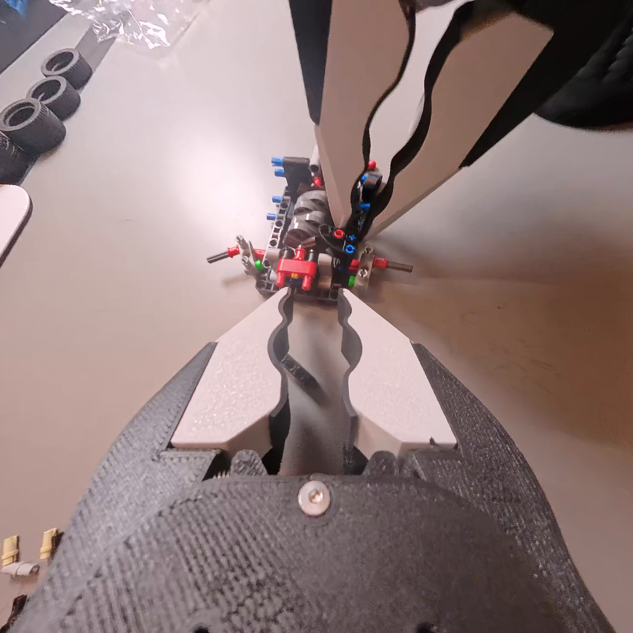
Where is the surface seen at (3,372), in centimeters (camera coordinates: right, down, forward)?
(-21.6, 3.9, 18.3)

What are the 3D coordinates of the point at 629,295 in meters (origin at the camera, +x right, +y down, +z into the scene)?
(0.184, -0.012, 0.156)

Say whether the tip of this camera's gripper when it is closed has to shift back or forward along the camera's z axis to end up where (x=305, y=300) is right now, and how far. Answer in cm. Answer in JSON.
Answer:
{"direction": "forward", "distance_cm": 2.5}

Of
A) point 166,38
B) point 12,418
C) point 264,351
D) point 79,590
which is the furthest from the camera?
point 166,38

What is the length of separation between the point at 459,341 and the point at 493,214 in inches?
3.72

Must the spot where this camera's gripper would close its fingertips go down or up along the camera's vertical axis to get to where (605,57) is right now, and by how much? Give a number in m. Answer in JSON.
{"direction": "up", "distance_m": 0.168}

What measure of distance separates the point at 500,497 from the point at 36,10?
588 millimetres

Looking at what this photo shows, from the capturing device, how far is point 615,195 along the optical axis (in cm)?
17.6

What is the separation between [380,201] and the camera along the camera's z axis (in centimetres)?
13.4

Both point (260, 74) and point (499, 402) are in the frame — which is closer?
point (499, 402)

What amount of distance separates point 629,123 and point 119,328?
393mm

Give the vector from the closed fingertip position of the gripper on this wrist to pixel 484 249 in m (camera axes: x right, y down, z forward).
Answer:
(0.111, -0.030, 0.022)

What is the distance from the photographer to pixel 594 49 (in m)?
0.077

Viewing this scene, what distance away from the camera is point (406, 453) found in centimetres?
6.3

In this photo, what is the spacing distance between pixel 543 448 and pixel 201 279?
0.227m

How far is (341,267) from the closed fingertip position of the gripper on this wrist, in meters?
0.023

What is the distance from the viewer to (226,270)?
0.626ft

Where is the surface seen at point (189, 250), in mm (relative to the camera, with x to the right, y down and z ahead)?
(-95, -50, 199)

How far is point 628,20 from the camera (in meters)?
0.194

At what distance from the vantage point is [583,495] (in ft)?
0.424

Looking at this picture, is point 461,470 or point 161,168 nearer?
point 461,470

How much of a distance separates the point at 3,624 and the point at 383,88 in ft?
0.997

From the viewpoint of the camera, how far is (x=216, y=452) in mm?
62

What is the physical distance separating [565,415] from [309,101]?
0.634 feet

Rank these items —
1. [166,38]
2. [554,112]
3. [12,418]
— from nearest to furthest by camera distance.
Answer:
[12,418], [554,112], [166,38]

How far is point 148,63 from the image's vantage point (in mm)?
278

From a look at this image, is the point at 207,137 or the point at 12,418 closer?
the point at 12,418
